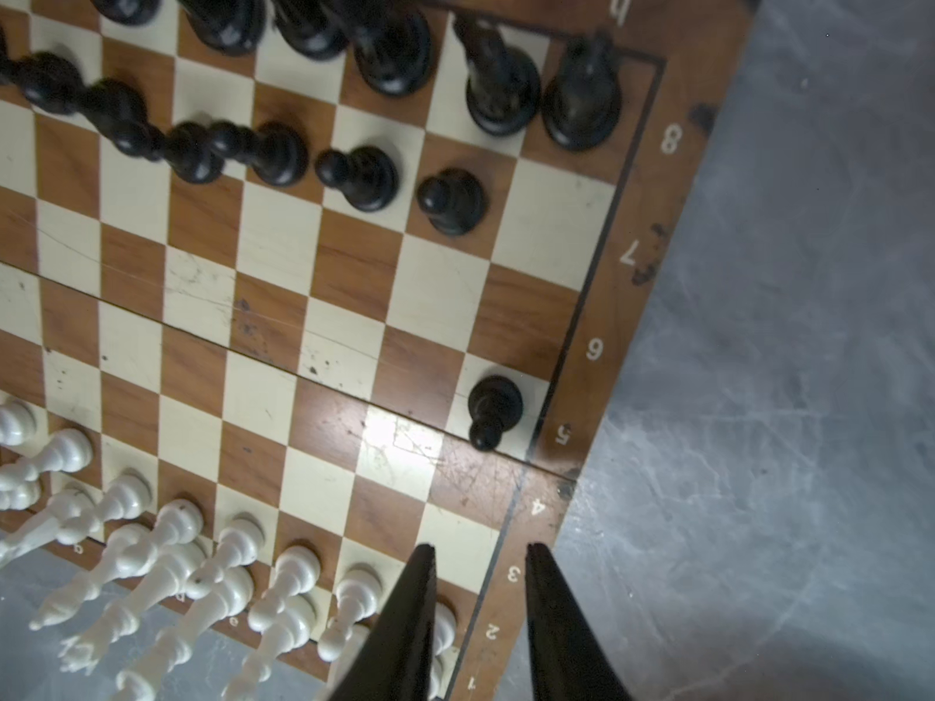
Operator: What three-part shift, in the hand's frame, reaches the board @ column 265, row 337, in centimeters? Reply in plain English.
Robot: Go 6.7 cm to the left, 3.1 cm up and 5.2 cm forward.
Operator: What planar nudge makes the fingers point straight at the toppled black pawn @ column 362, row 173, in centimeters? Reply in plain English.
Robot: Adjust 2.8 cm to the left and 7.8 cm up.
Operator: how far away is the toppled black pawn @ column 362, row 173 from the camera in this shot
[centimeters] Reply in plain English.
Robot: About 9.8 cm.
